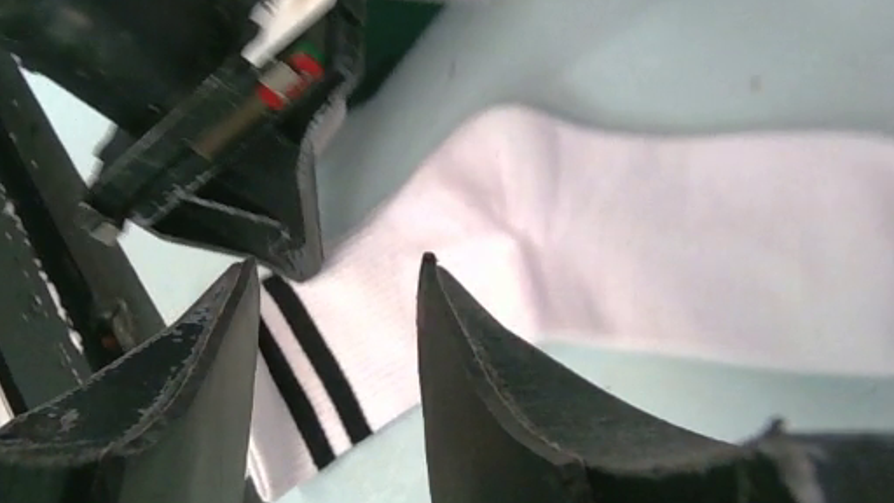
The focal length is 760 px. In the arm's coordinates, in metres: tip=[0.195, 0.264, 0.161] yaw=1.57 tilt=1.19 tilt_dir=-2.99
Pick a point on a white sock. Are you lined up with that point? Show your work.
White sock: at (772, 250)
Spot straight below the gripper: (481, 339)
Offset right in the picture ≈ 0.104 m
Offset up in the picture ≈ 0.027 m
Picture right, in the arm's axes = (cos(yaw), sin(yaw)) = (cos(1.57), sin(1.57)) = (0.001, 1.000)
Picture up, in the arm's axes = (-sin(yaw), cos(yaw)) = (-1.000, 0.001)
Move = offset right × picture right + offset up × picture up = 0.104 × (0.001, 1.000) + 0.027 × (-1.000, 0.001) = (-0.027, 0.104) m
New position = tip + move = (0.195, 0.264) + (-0.027, 0.104) = (0.168, 0.368) m
Distance to move = √((-0.027)² + 0.104²) = 0.107 m
Lined up (within 0.02 m)? 0.107 ≥ 0.02, so no
